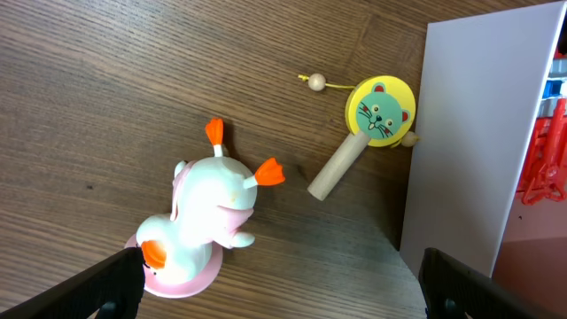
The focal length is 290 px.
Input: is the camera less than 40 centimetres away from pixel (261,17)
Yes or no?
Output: Yes.
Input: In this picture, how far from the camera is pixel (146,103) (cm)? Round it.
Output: Close to 19 centimetres.
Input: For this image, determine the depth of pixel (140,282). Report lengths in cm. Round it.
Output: Pixel (140,282) sits about 9 centimetres away.
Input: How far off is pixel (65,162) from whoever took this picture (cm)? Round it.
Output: It's 20 centimetres away.
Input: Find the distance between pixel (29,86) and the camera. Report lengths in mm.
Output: It's 184 millimetres away.
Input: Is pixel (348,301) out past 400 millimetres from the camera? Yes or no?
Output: No.
